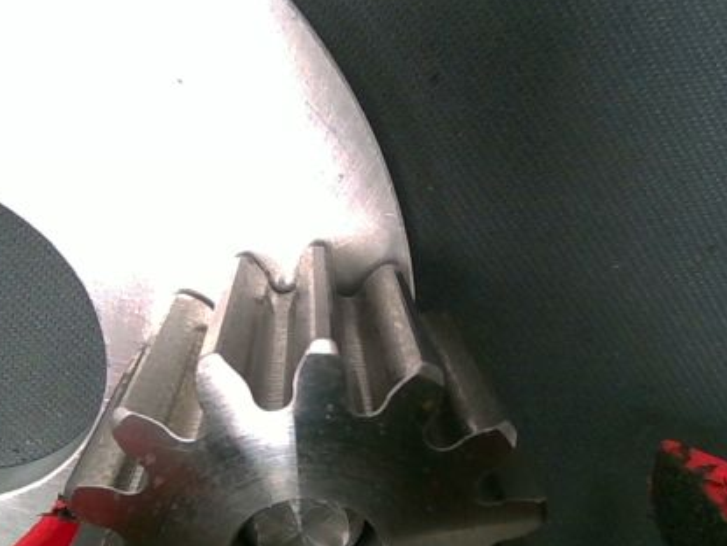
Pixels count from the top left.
Estimate depth: the spot at pixel (x=635, y=545). 121 mm.
Please compare the spot at pixel (x=705, y=461) and the spot at pixel (x=314, y=494) and say which is nearer to the camera. The spot at pixel (x=314, y=494).
The spot at pixel (x=666, y=429) is further than the round silver plate at (x=130, y=74) by how much? 31 mm.
From this vantage point, how far off is the spot at pixel (x=564, y=181)? 99 mm.
